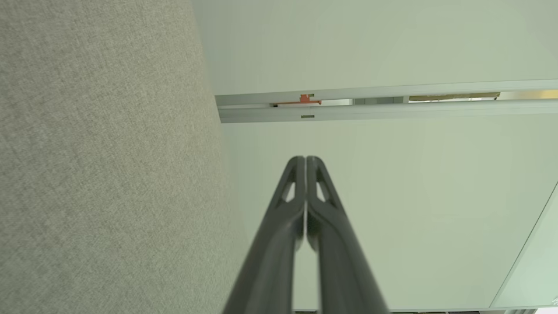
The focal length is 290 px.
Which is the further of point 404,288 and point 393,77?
point 404,288

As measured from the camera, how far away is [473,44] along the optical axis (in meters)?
0.611

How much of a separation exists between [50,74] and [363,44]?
62.3 cm

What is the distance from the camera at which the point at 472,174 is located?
787 mm

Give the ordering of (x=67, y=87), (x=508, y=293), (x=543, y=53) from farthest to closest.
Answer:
(x=508, y=293) > (x=543, y=53) > (x=67, y=87)

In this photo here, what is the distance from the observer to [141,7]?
24.2cm

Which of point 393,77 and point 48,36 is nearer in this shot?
point 48,36

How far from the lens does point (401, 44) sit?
633 millimetres

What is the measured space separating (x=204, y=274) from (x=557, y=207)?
3.548 ft

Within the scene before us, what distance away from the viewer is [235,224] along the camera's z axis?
474 millimetres

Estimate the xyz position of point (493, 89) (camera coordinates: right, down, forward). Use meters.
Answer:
(0.530, -0.168, 0.657)

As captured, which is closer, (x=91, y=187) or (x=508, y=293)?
(x=91, y=187)

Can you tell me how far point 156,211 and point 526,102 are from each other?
86.4 cm

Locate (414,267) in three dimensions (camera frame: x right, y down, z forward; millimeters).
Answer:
(498, 405, 1017)

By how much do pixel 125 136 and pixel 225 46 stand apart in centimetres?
53.2

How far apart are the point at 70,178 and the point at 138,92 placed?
91 millimetres

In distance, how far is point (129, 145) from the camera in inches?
8.70

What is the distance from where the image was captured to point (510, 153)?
29.06 inches

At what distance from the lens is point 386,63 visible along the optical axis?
66.2cm

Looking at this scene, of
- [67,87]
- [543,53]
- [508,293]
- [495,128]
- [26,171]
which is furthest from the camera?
[508,293]

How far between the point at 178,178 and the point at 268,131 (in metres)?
0.507

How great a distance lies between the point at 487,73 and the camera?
0.640 metres

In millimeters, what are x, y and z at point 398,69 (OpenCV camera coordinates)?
(290, -213, 664)
